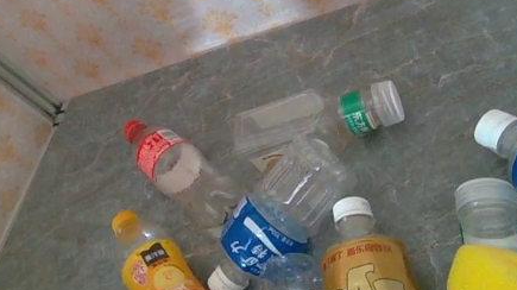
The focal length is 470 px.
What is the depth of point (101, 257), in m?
0.56
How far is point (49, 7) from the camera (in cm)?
71.7
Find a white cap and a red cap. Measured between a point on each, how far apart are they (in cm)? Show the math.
White cap: pixel (487, 132), depth ~ 34.1 cm
Red cap: pixel (133, 126), depth ~ 61.1 cm
Difference in the image plane ~ 31.0 cm
Depth difference = 61.1 - 34.1 = 27.0 cm
Total distance = sqrt(difference in the image plane**2 + depth difference**2) = sqrt(31.0**2 + 27.0**2) = 41.1 cm
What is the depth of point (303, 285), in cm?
35.4
